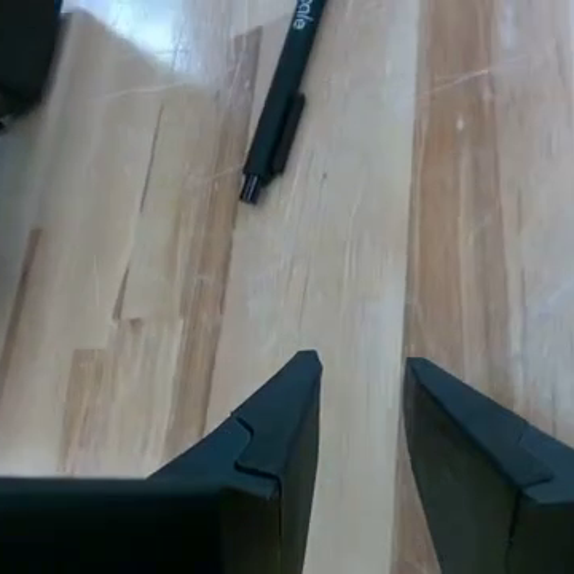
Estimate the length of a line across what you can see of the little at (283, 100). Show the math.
True size ≈ 1.5 cm
Edges: (266, 95), (304, 108)
Size in pixels = √((304 - 266)² + (108 - 95)²) = 40 px
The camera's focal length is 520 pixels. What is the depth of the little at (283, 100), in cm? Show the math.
Depth = focal length × true size / size in pixels = 520 × 1.5 / 40 = 19.5 cm
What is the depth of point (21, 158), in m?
0.31
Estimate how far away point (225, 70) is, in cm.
21.8
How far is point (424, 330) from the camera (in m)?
0.14
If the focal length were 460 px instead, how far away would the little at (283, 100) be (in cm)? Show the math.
Depth = focal length × true size / size in pixels = 460 × 1.5 / 40 = 17.2 cm
